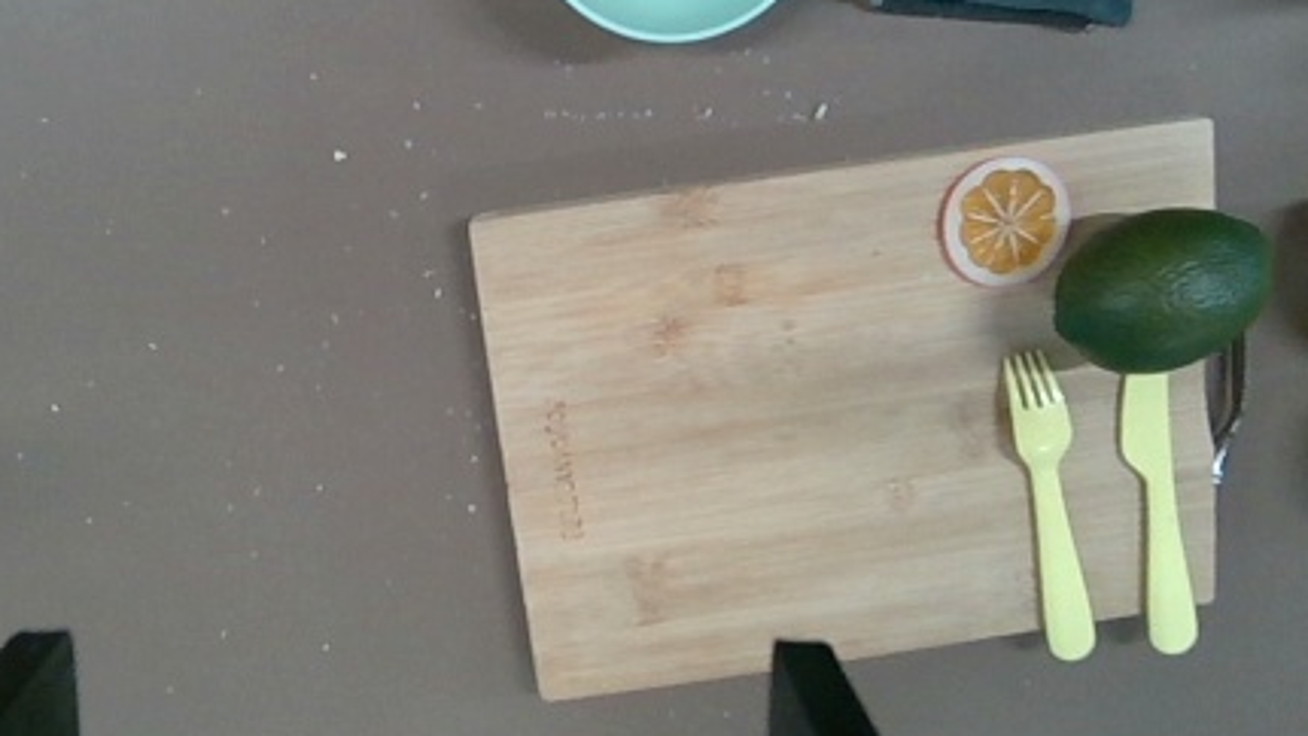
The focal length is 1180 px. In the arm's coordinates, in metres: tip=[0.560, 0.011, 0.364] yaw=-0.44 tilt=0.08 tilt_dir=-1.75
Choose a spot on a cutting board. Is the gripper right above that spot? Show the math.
Cutting board: pixel (752, 399)
Where the gripper would land: (463, 219)
Error right in the image ≈ 0.128 m
Error up in the image ≈ -0.082 m
Image right, in the arm's axes = (cos(yaw), sin(yaw)) = (cos(-0.44), sin(-0.44)) = (0.905, -0.426)
Image up, in the arm's axes = (-sin(yaw), cos(yaw)) = (0.426, 0.905)
Move = error right · image right + error up · image up = 0.128 · (0.905, -0.426) + (-0.082) · (0.426, 0.905) = (0.081, -0.129) m
Target = tip + move = (0.560, 0.011) + (0.081, -0.129) = (0.641, -0.118) m
Length of the move = √(0.081² + (-0.129)²) = 0.152 m
Lined up (within 0.02 m)? 0.152 ≥ 0.02, so no
